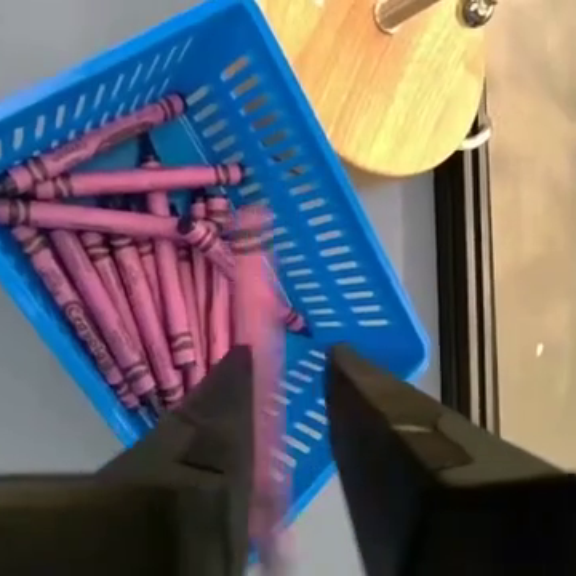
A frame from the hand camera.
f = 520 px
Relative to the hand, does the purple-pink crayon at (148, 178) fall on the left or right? Left for the purple-pink crayon at (148, 178).
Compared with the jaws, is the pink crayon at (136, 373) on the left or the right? Should be left.
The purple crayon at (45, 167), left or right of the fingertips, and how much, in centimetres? Roughly 7.1 cm left for the purple crayon at (45, 167).
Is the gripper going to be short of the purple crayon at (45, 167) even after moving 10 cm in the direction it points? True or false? False
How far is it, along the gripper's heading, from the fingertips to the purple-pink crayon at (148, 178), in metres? That'd be 0.093 m.
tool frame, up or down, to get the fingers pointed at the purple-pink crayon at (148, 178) For pointing at the purple-pink crayon at (148, 178), the required vertical shift in the gripper's frame is up.
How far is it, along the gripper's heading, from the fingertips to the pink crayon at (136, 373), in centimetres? Still 6.8 cm.
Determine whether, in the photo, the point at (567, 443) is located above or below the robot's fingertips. In the photo, the point at (567, 443) is below the robot's fingertips.
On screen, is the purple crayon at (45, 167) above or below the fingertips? In the picture, the purple crayon at (45, 167) is above the fingertips.
